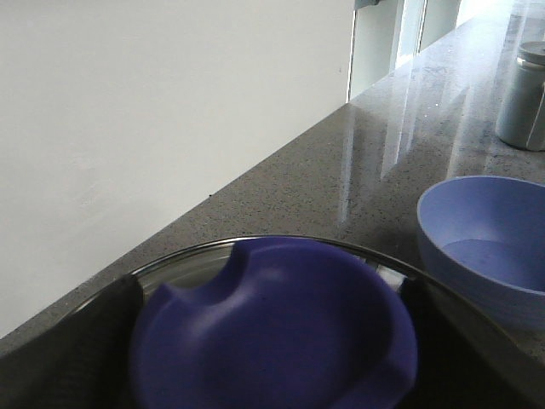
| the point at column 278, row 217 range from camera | 18.3 in |
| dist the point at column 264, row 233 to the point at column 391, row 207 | 5.9 in |
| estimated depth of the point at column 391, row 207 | 18.8 in |
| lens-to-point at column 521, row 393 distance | 2.6 in |
